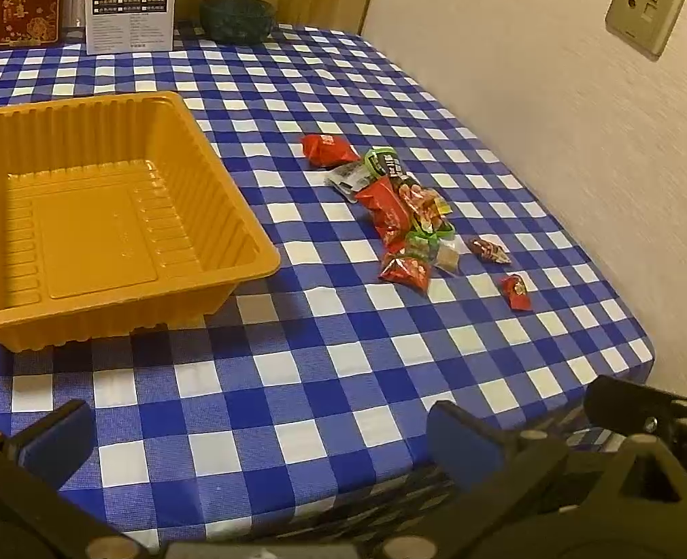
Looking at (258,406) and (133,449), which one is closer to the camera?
(133,449)

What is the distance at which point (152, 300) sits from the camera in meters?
0.305

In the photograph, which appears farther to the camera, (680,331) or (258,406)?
(680,331)

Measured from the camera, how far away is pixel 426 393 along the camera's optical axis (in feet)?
1.189

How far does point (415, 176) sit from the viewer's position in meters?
0.586

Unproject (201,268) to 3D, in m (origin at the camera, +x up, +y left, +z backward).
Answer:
(0.009, 0.112, -0.392)

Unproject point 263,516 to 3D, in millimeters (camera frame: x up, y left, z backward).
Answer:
(-137, 42, -268)

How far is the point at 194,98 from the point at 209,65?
119mm

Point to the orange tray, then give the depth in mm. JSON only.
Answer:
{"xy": [98, 218], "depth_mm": 398}

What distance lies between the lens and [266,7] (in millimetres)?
737

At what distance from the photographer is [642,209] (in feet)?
1.630

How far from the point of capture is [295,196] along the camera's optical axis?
49.5 cm

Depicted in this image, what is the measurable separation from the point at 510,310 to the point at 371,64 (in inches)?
21.86

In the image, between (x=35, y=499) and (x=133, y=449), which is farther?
(x=133, y=449)

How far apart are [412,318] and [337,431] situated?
13.1cm

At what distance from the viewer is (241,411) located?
0.311 metres

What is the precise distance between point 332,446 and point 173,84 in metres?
0.519

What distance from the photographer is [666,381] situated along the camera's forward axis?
47.8cm

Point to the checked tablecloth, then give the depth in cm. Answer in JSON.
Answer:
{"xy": [248, 395], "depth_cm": 32.1}
